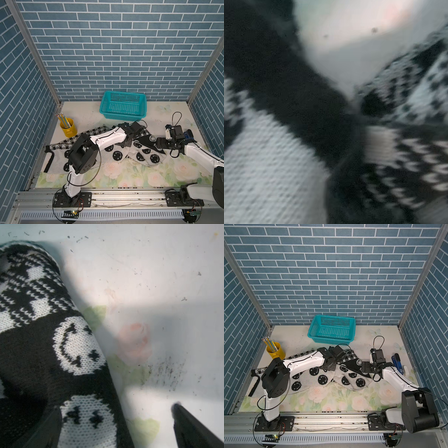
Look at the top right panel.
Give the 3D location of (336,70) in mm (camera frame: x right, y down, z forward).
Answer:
(1, -23, 140)

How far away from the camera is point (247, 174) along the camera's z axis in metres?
0.084

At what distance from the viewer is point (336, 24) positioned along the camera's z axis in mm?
139

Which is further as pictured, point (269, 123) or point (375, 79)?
point (375, 79)

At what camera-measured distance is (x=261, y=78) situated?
0.091 meters

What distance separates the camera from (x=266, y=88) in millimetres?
90

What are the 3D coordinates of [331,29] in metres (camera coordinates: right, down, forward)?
(-0.002, -0.046, 0.140)

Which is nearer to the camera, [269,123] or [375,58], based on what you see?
[269,123]

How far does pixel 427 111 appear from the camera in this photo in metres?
0.093

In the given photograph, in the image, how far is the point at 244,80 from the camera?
9.1 cm

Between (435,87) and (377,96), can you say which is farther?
(377,96)

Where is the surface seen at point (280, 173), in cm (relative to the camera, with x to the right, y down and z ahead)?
(-2.0, 2.2, 8.3)

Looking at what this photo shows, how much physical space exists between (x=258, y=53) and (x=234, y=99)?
0.064ft

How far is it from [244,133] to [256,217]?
0.030 meters

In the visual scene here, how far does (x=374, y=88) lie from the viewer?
4.90 inches

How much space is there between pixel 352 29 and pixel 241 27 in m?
0.065

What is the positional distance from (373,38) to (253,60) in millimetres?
72

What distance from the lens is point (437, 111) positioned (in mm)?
91

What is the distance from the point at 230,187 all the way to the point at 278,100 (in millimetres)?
35

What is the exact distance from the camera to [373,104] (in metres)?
0.121
